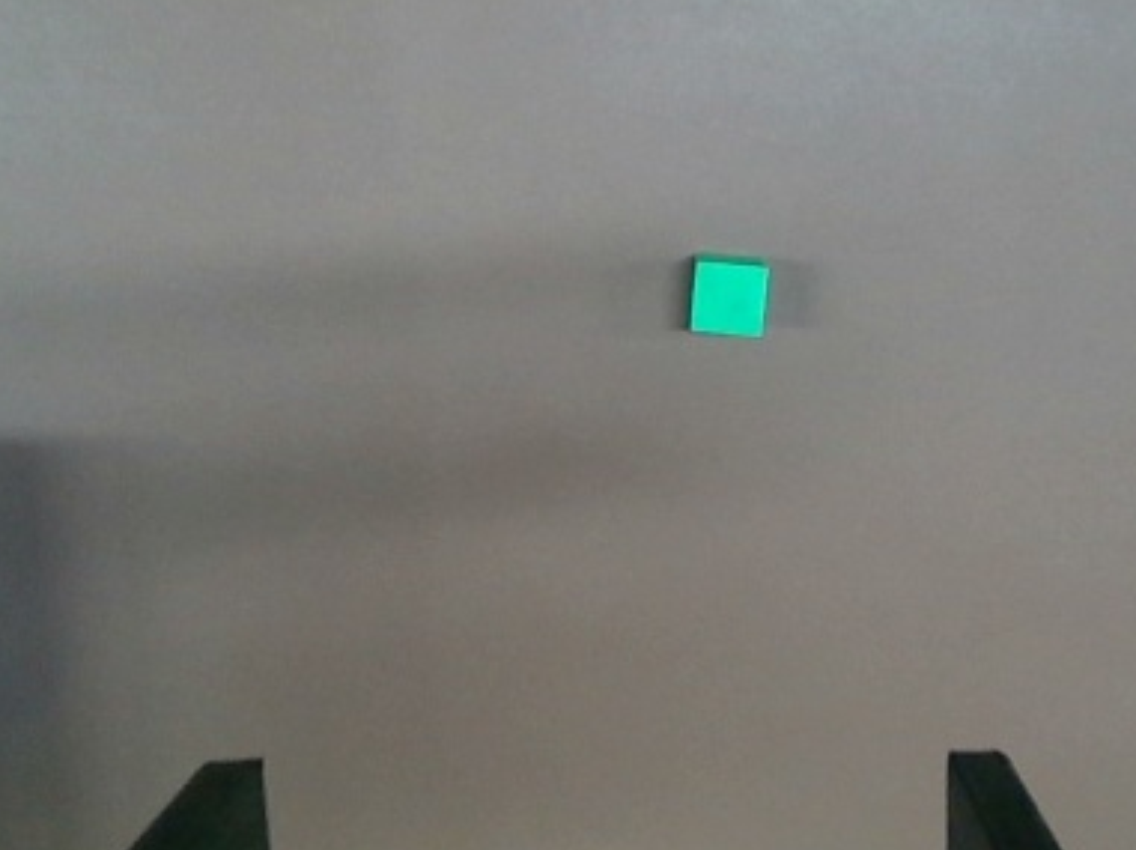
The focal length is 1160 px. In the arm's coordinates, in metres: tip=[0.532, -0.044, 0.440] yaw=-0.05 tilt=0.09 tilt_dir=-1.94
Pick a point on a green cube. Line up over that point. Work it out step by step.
Green cube: at (729, 284)
Going straight down, the gripper lands at: (682, 296)
Error right in the picture: about 0.024 m
Error up in the picture: about 0.011 m
Picture right, in the arm's axes = (cos(yaw), sin(yaw)) = (cos(-0.05), sin(-0.05)) = (0.999, -0.050)
Picture up, in the arm's axes = (-sin(yaw), cos(yaw)) = (0.050, 0.999)
Move = error right * picture right + error up * picture up = 0.024 * (0.999, -0.050) + 0.011 * (0.050, 0.999) = (0.025, 0.010) m
New position = tip + move = (0.532, -0.044) + (0.025, 0.010) = (0.557, -0.034) m
Distance to move = sqrt(0.025^2 + 0.010^2) = 0.027 m
Lined up to begin with (within 0.02 m)? 0.027 >= 0.02, so no
